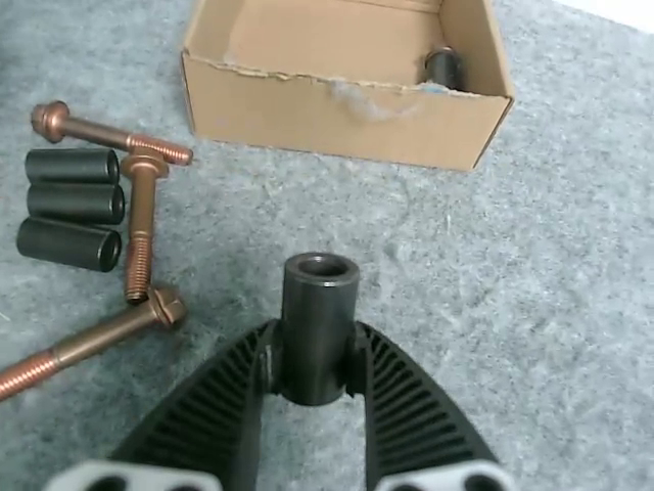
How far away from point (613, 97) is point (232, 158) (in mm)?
260

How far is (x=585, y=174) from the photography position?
27.1cm

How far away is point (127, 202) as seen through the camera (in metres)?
0.22

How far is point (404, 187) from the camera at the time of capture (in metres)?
0.25

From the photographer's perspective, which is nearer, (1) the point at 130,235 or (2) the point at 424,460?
(2) the point at 424,460

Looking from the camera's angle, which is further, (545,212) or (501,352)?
(545,212)

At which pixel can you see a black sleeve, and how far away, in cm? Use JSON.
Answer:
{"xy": [320, 298], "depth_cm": 11.5}

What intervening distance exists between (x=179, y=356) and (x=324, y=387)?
0.272 feet

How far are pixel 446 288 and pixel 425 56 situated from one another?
17.3cm

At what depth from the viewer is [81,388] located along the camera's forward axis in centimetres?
17.0

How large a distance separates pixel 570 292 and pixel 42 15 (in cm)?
33.6

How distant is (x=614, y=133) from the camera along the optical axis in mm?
296

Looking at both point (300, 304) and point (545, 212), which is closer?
point (300, 304)

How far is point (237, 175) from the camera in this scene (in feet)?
0.77

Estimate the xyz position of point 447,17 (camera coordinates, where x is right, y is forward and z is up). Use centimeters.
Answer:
(7.4, 31.8, 15.7)

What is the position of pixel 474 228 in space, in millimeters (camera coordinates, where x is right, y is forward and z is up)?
(69, 237, 9)

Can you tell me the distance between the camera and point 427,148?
244 mm

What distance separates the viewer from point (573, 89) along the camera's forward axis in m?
0.31
